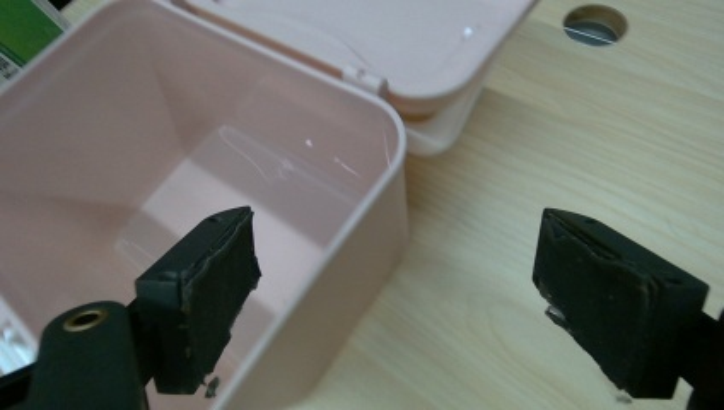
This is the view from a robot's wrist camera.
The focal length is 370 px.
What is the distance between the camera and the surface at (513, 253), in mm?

About 247 millimetres

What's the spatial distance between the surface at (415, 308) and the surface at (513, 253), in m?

About 0.075 metres

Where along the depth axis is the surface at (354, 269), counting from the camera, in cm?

About 19.0 centimetres

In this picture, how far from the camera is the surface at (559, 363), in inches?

About 8.5 inches

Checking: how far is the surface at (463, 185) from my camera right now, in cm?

About 27.3 centimetres

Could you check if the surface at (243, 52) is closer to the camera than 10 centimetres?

No

